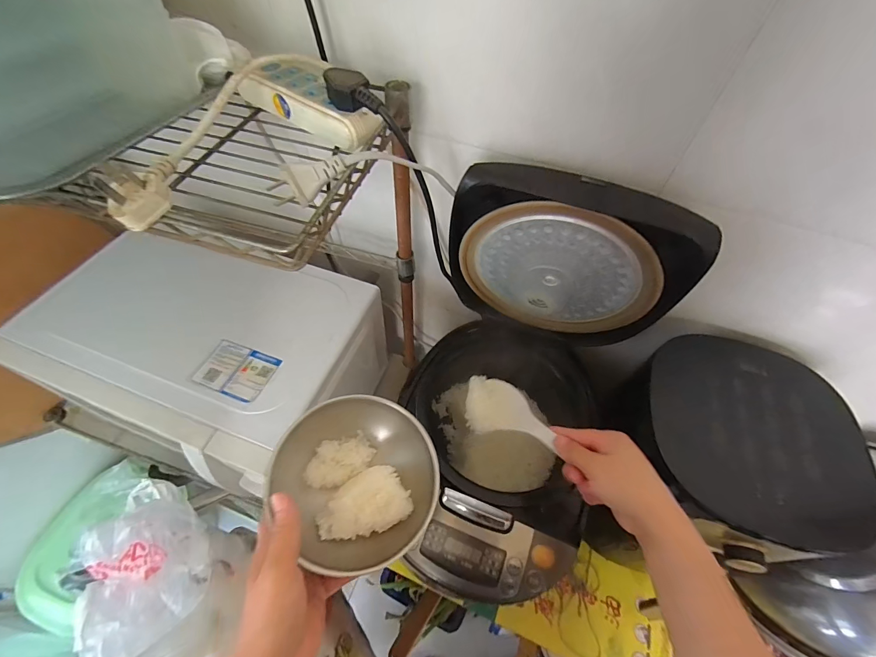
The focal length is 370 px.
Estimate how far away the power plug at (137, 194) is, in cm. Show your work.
Opposite edges: (98, 168), (175, 168)
Physical size ~ 5.0 cm
Apparent size = 175 - 98 = 77 px
Distance from the camera = focal length * physical size / apparent size = 370 * 5.0 / 77 = 24.0 cm
